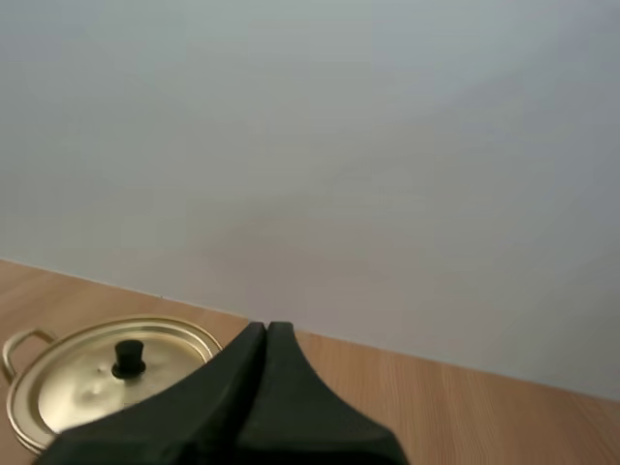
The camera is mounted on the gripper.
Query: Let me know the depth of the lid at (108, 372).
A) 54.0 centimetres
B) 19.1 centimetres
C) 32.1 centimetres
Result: C
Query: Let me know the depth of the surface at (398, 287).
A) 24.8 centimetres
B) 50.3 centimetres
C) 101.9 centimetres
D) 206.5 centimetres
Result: B
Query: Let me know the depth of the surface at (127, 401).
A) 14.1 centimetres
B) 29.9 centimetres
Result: B
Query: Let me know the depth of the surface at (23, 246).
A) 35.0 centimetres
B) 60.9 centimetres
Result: B
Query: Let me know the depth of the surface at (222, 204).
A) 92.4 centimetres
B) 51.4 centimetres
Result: B
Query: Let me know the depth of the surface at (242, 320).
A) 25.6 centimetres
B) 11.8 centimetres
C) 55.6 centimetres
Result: C
